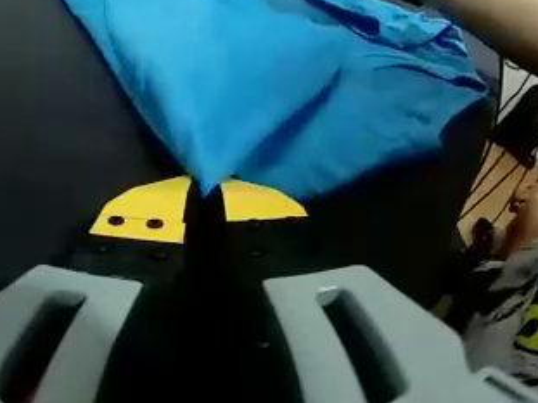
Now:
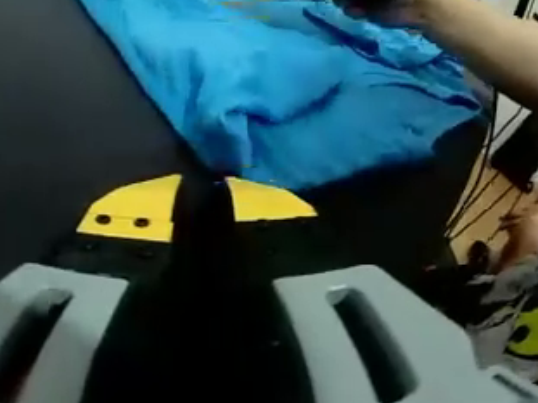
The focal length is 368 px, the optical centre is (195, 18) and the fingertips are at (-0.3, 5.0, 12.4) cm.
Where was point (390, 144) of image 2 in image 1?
[396, 137]
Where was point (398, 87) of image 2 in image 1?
[401, 69]
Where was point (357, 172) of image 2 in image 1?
[363, 170]
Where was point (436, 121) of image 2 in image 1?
[442, 106]
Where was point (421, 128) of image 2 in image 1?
[427, 116]
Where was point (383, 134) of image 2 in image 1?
[388, 125]
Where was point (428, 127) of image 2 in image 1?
[434, 113]
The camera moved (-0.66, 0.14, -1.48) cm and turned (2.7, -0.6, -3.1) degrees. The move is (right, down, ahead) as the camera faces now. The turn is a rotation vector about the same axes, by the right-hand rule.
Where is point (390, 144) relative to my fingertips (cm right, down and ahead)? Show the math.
In image 1: (396, 137)
Lens distortion: too large to triangulate
Estimated depth ≈ 17.8 cm
Right of the camera ≈ 11.0 cm
Down from the camera ≈ 7.1 cm
Offset = (right, down, depth) - fingertips = (11.0, 7.1, 17.8) - (-0.3, 5.0, 12.4) = (11.3, 2.1, 5.4) cm
Would closing now pinch that exact spot? no
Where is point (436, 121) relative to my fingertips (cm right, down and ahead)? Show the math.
In image 1: (442, 106)
Lens distortion: too large to triangulate
Estimated depth ≈ 23.4 cm
Right of the camera ≈ 18.9 cm
Down from the camera ≈ 8.1 cm
Offset = (right, down, depth) - fingertips = (18.9, 8.1, 23.4) - (-0.3, 5.0, 12.4) = (19.2, 3.1, 11.0) cm
Would closing now pinch that exact spot? no
